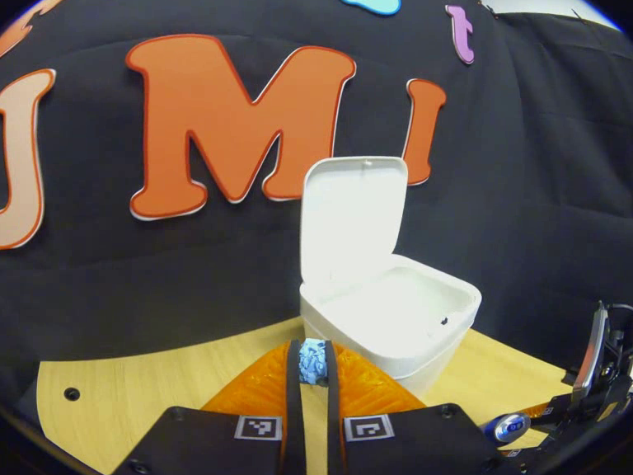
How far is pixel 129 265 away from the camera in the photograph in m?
0.142

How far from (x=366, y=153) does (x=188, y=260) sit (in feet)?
0.532

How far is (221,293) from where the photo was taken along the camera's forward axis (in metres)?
0.195

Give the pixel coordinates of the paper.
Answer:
(312,360)

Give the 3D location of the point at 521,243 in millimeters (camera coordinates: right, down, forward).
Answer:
(377, 17, 380)

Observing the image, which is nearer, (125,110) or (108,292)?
(125,110)

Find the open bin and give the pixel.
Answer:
(391, 322)

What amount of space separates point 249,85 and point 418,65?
0.181 meters

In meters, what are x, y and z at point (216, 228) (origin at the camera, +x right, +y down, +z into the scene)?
(-0.065, -0.006, 0.163)

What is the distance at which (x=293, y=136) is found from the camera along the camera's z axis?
156 millimetres

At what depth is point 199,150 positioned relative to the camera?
0.130 metres

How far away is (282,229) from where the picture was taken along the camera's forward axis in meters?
0.193

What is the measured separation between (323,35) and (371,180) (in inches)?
4.92

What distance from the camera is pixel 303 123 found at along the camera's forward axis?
155 mm

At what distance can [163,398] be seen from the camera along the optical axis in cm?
15.7

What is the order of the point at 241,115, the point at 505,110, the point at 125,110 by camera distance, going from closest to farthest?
1. the point at 125,110
2. the point at 241,115
3. the point at 505,110

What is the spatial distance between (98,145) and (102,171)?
0.017 metres

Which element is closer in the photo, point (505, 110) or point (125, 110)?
point (125, 110)

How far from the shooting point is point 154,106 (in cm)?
10.2
